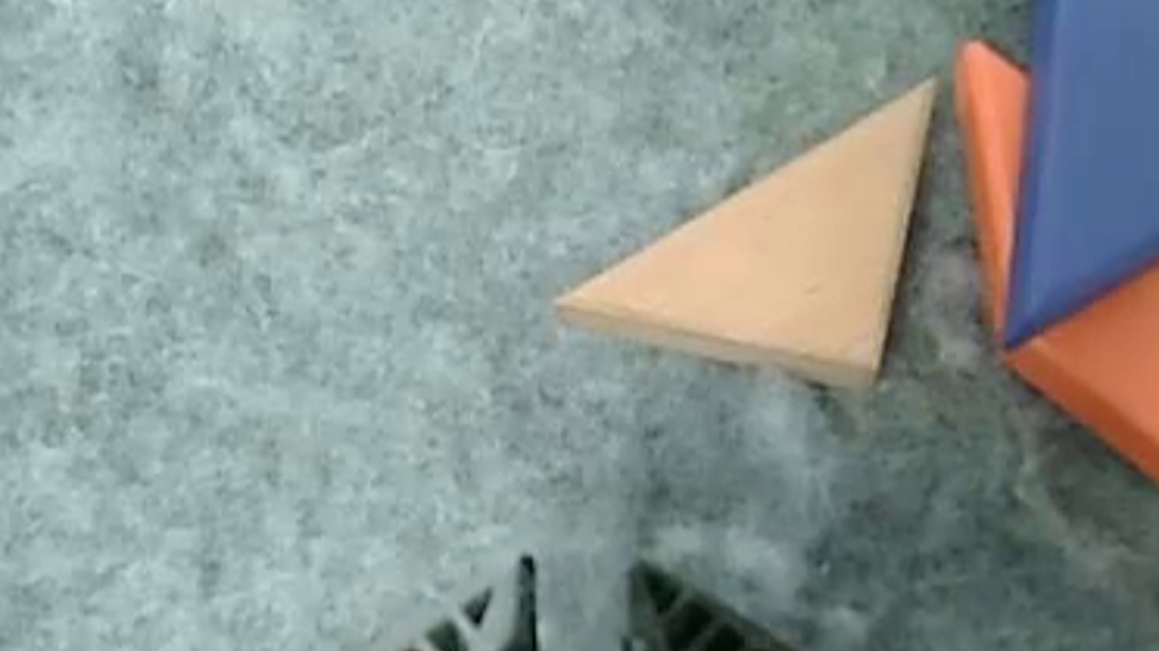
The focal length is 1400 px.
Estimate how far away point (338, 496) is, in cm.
15.6
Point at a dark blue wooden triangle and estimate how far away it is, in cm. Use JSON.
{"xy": [1144, 85], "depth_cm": 14.6}
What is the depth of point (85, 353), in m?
0.16
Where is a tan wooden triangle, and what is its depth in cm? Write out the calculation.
Location: (774, 260)
Endpoints: (741, 187), (856, 383)
Span in the image = sqrt((856 - 741)**2 + (383 - 187)**2) = 227 px
Real span ~ 2.4 cm
Distance = focal length * real span / span in the image = 1400 * 2.4 / 227 = 14.8 cm
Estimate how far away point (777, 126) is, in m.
0.16
